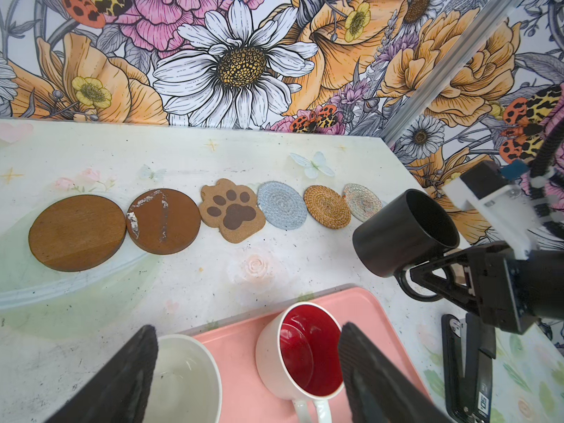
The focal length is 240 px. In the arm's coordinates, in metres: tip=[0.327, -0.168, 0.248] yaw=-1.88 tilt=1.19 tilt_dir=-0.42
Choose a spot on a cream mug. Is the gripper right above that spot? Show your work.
Cream mug: pixel (183, 378)
Spot straight below the gripper: (193, 391)
Error right in the picture ≈ -0.010 m
Error up in the picture ≈ 0.012 m
Picture right, in the arm's axes = (cos(yaw), sin(yaw)) = (cos(-1.88), sin(-1.88)) = (-0.304, -0.953)
Picture up, in the arm's axes = (-sin(yaw), cos(yaw)) = (0.953, -0.304)
Move = error right × picture right + error up × picture up = -0.010 × (-0.304, -0.953) + 0.012 × (0.953, -0.304) = (0.014, 0.006) m
New position = tip + move = (0.327, -0.168) + (0.014, 0.006) = (0.341, -0.162) m
Length of the move = √(0.014² + 0.006²) = 0.015 m
Lined up (within 0.02 m)? 0.015 < 0.02, so yes
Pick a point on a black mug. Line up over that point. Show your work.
Black mug: pixel (396, 238)
Spot straight below the gripper: (193, 391)
Error right in the picture ≈ 0.218 m
Error up in the picture ≈ 0.138 m
Picture right, in the arm's axes = (cos(yaw), sin(yaw)) = (cos(-1.88), sin(-1.88)) = (-0.304, -0.953)
Picture up, in the arm's axes = (-sin(yaw), cos(yaw)) = (0.953, -0.304)
Move = error right × picture right + error up × picture up = 0.218 × (-0.304, -0.953) + 0.138 × (0.953, -0.304) = (0.065, -0.250) m
New position = tip + move = (0.327, -0.168) + (0.065, -0.250) = (0.392, -0.418) m
Length of the move = √(0.065² + (-0.250)²) = 0.258 m
Lined up already (within 0.02 m)? 0.258 ≥ 0.02, so no
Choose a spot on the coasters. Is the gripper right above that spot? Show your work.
Coasters: pixel (230, 210)
Spot straight below the gripper: (193, 391)
Error right in the picture ≈ 0.034 m
Error up in the picture ≈ 0.246 m
Picture right, in the arm's axes = (cos(yaw), sin(yaw)) = (cos(-1.88), sin(-1.88)) = (-0.304, -0.953)
Picture up, in the arm's axes = (-sin(yaw), cos(yaw)) = (0.953, -0.304)
Move = error right × picture right + error up × picture up = 0.034 × (-0.304, -0.953) + 0.246 × (0.953, -0.304) = (0.224, -0.107) m
New position = tip + move = (0.327, -0.168) + (0.224, -0.107) = (0.551, -0.275) m
Length of the move = √(0.224² + (-0.107)²) = 0.248 m
Lined up (within 0.02 m)? 0.248 ≥ 0.02, so no
